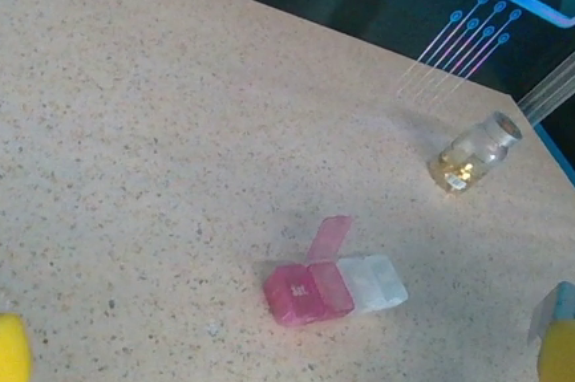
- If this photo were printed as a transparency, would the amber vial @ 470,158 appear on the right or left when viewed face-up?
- right
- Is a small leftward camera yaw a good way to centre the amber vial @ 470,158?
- no
